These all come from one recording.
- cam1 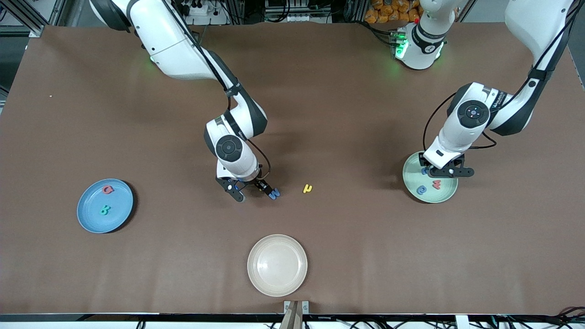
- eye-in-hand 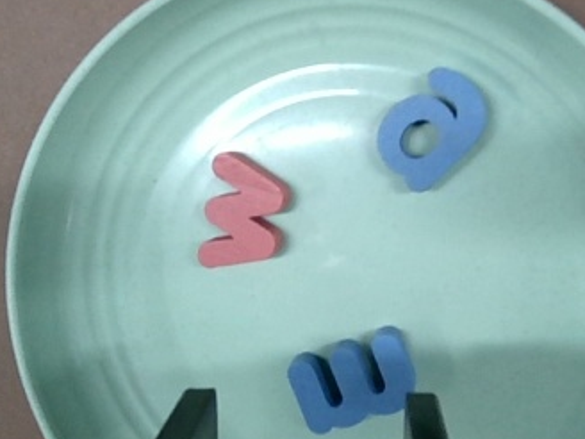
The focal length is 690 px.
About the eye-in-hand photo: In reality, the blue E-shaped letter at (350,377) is 2.4cm wide.
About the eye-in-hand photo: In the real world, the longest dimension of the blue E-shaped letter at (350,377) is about 3.7cm.
